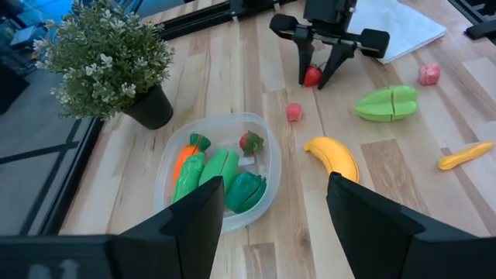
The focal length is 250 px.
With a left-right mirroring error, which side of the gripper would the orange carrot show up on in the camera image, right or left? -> right
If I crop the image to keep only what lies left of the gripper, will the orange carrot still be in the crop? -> yes
